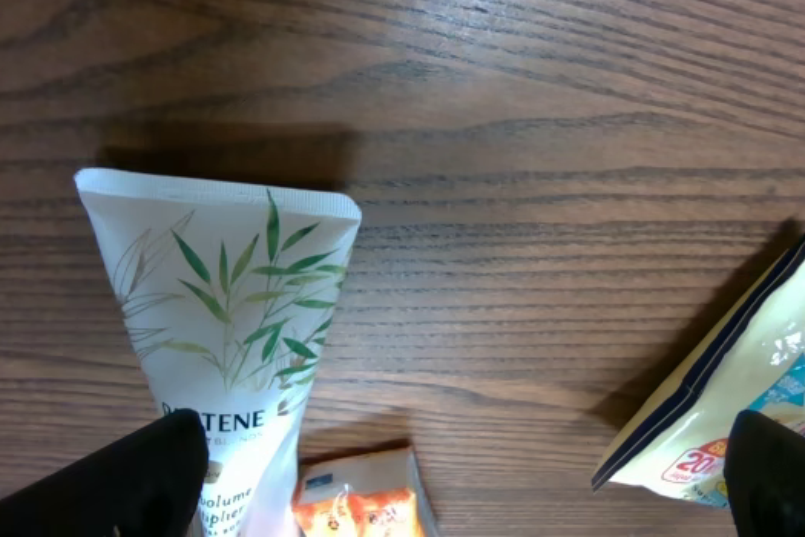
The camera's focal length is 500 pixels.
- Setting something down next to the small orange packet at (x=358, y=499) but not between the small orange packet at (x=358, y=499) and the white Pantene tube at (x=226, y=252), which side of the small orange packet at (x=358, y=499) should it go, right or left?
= right
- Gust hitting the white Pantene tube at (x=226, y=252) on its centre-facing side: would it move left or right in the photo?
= left
